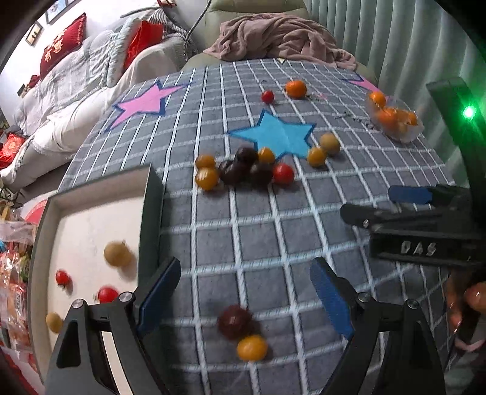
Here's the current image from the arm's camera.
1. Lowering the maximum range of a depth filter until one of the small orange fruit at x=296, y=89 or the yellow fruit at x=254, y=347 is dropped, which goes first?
the small orange fruit
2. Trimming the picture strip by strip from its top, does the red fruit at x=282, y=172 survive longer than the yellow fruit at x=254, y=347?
no
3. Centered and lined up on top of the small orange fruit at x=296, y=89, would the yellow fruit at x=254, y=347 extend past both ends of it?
no
